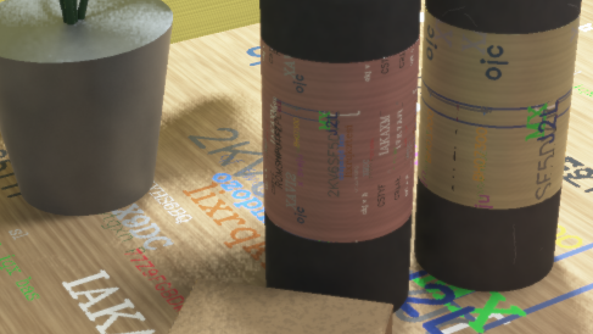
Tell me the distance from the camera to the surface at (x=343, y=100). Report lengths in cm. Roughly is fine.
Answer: 44
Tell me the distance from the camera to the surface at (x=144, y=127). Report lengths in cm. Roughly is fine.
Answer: 56
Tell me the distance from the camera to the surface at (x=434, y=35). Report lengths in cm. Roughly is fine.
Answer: 48
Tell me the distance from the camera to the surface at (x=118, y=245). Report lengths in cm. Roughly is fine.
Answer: 55
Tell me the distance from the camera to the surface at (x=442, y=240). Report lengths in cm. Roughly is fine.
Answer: 51
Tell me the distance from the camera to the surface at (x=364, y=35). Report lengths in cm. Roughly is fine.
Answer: 43
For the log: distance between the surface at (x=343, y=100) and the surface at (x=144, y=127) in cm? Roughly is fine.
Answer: 15
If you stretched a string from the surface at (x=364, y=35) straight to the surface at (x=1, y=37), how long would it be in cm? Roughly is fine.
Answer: 19
